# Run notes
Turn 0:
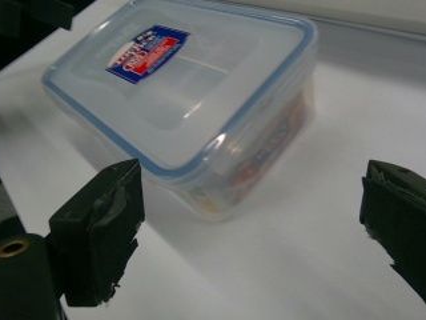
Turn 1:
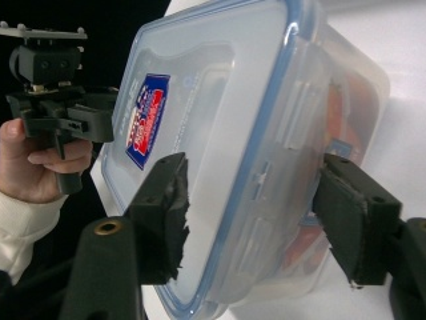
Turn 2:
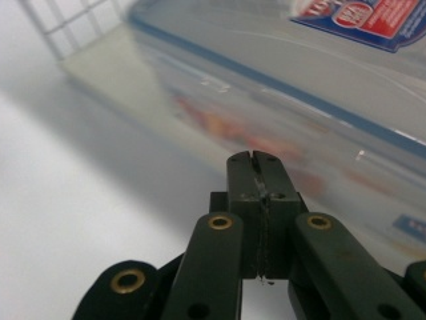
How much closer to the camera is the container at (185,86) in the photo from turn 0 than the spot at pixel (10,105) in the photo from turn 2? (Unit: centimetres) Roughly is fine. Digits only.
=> 7
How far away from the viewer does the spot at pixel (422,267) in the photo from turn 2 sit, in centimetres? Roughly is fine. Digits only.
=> 6
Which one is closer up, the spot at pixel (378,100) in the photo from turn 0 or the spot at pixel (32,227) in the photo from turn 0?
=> spot at pixel (378,100) in the photo from turn 0
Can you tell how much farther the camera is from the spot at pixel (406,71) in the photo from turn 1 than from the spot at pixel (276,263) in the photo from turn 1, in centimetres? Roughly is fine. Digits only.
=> 4
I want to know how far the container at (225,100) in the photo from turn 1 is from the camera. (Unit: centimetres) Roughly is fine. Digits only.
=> 10
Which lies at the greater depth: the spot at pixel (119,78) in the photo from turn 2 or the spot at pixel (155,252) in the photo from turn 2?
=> spot at pixel (119,78) in the photo from turn 2
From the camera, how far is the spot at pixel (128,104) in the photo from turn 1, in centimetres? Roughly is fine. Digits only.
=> 23
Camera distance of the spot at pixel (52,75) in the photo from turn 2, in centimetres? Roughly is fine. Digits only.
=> 25
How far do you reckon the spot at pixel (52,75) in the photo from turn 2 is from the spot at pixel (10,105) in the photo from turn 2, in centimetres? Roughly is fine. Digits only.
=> 4
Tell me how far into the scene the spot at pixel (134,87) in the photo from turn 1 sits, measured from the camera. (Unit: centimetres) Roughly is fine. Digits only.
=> 22
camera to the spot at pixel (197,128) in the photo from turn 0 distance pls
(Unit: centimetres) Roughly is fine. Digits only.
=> 15
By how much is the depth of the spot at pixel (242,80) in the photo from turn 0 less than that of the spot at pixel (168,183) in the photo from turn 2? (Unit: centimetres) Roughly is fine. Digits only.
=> 3
